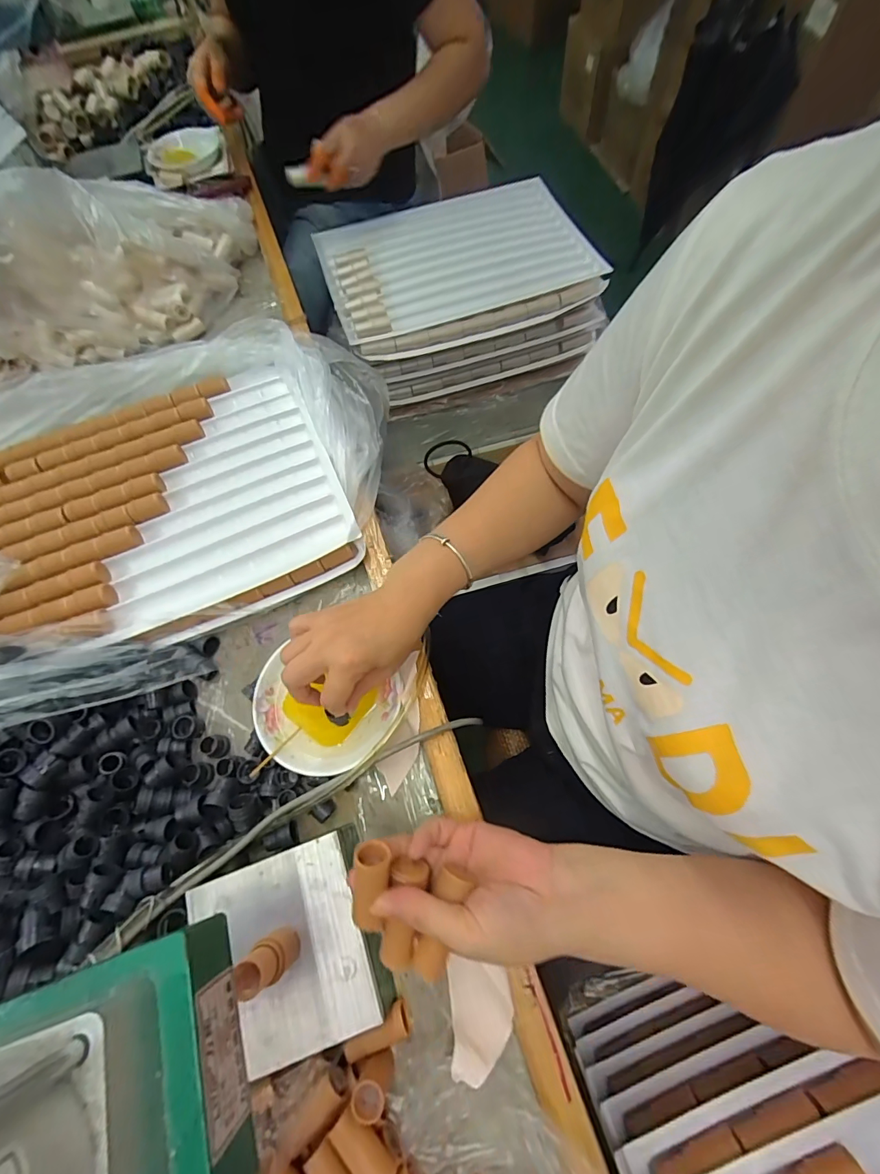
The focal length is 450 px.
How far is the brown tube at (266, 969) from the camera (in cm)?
29.5
